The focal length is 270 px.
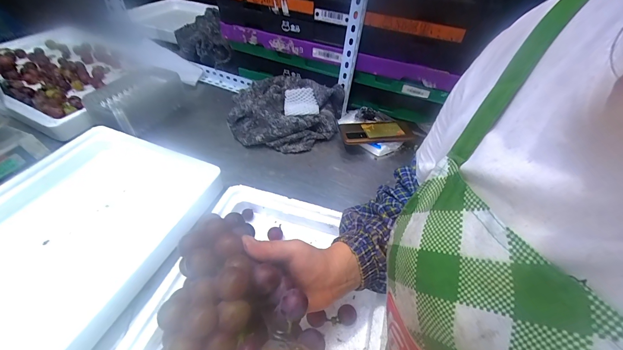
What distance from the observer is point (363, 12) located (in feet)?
1.72

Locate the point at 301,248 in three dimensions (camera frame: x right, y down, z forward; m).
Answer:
(-0.010, 0.075, 0.277)

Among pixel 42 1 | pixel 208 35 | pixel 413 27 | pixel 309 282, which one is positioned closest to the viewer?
pixel 309 282

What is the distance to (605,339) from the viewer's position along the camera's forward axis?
4.39 inches

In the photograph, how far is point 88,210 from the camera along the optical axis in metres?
0.46

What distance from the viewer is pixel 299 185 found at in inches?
21.79

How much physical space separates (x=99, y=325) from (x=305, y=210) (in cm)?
31.2

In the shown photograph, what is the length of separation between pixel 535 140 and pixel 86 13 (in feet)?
4.29

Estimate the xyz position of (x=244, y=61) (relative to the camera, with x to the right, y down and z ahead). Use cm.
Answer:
(-18.3, -31.0, 74.5)

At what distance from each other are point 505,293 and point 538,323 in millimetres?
20

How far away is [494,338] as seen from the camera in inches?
5.79

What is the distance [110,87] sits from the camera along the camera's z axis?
626 millimetres

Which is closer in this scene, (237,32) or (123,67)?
(237,32)

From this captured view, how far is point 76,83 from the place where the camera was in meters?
0.69

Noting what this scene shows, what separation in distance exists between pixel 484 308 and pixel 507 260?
0.03 m

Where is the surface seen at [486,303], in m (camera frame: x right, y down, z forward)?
(0.101, 0.074, 0.158)

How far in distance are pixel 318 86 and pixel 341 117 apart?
93 mm

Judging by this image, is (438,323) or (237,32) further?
(237,32)

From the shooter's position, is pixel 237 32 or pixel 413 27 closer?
pixel 413 27

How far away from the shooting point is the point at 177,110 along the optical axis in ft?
2.30

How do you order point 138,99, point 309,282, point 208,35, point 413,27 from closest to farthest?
point 309,282 < point 413,27 < point 138,99 < point 208,35

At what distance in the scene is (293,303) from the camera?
0.720 feet

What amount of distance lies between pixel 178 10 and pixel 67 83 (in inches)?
26.03
